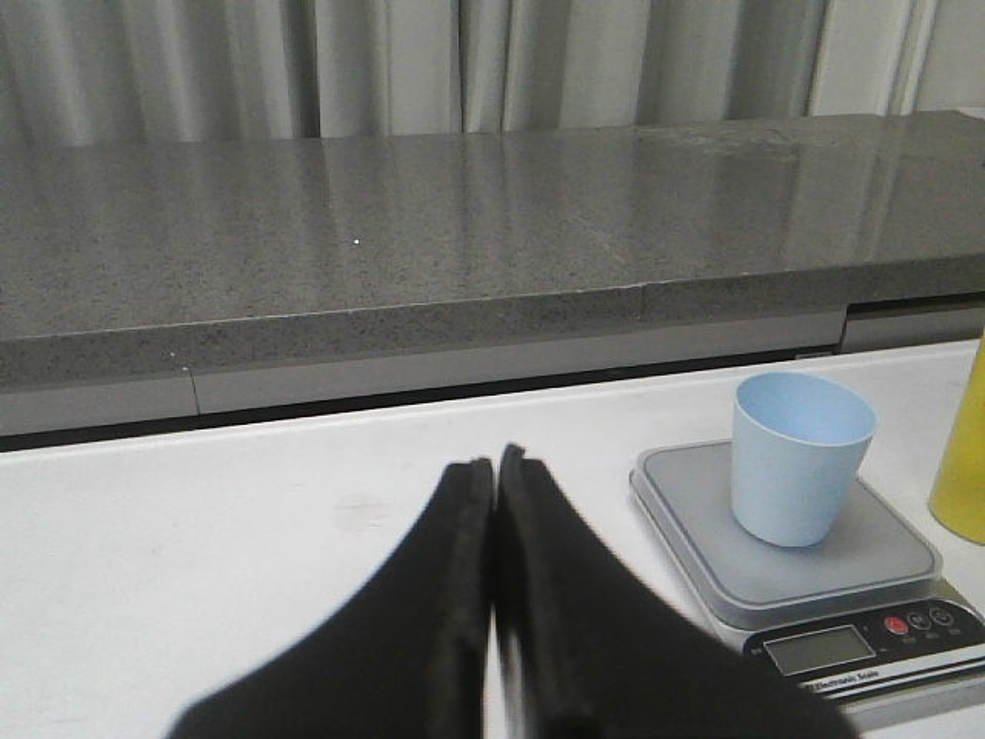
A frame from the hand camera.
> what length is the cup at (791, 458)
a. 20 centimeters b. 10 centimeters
b.
